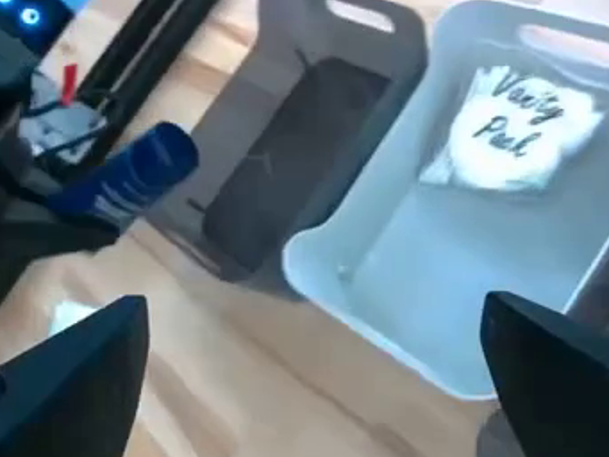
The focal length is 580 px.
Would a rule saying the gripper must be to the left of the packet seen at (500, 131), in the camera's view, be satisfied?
yes

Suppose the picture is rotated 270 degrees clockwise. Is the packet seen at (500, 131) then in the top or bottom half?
top

